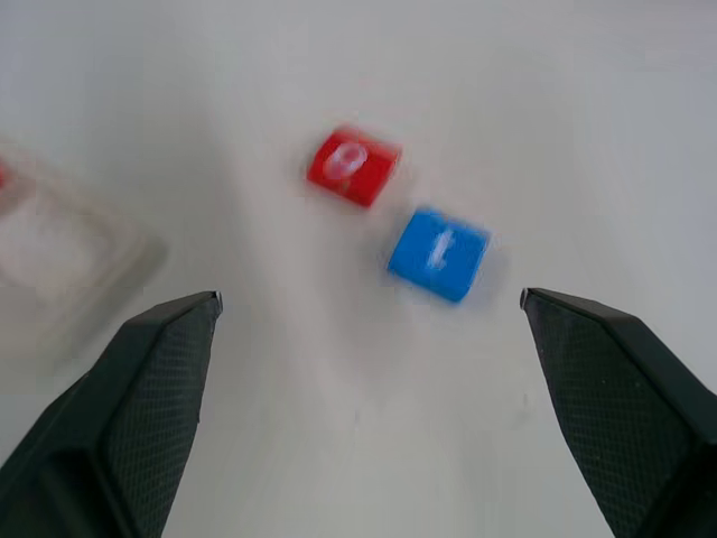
How far away does point <285, 139> sit from the point where this was shot? -> 20.5 cm
Work out how far point <471, 461> is from the camera's viewpoint. -> 14.0 cm
Depth to point <545, 316>, please. -> 9.5 cm
What depth does the camera see point <374, 316> at? -> 16.7 cm
Judging by depth only, is point <534, 336> nearer to the viewer than point <59, 198>? -> yes
If I'm looking through this camera, how far away is point <611, 361>? -> 7.0 cm
Distance of point <471, 461> relative to point <374, 316>? -> 5.9 cm
Now find how far point <545, 316> is from point <534, 336>. -> 0.9 cm
